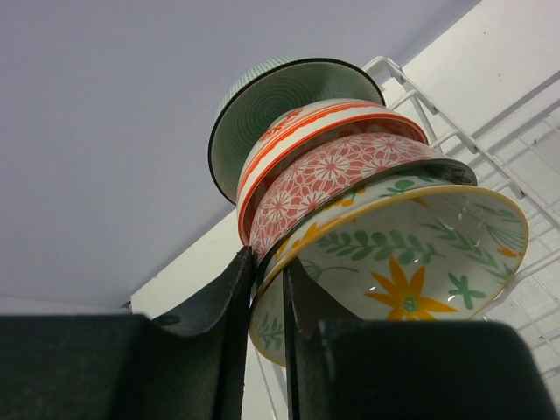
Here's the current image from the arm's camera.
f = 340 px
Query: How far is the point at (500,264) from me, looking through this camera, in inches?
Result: 6.6 in
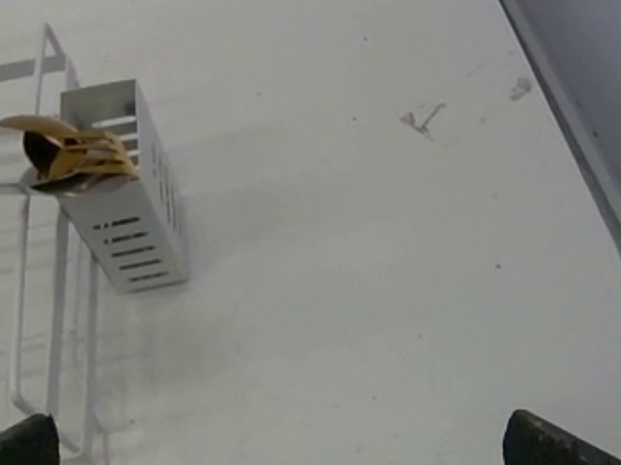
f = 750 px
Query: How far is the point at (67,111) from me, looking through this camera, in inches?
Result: 18.0 in
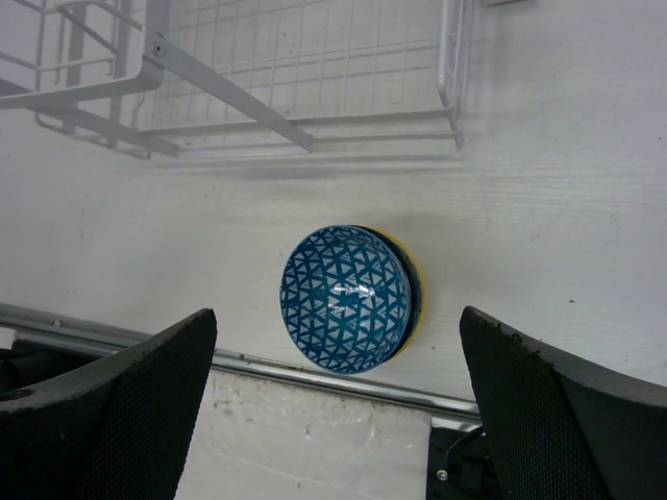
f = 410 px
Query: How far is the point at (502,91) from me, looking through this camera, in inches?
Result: 14.3 in
